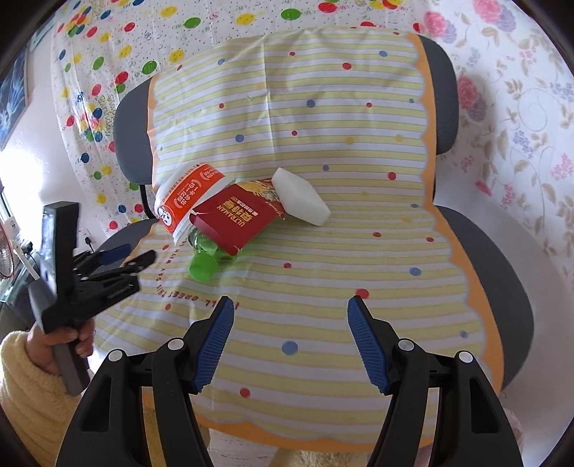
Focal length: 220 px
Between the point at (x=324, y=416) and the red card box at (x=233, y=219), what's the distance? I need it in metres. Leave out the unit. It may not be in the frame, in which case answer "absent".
0.228
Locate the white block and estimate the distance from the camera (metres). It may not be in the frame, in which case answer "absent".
(x=301, y=198), 0.316 m
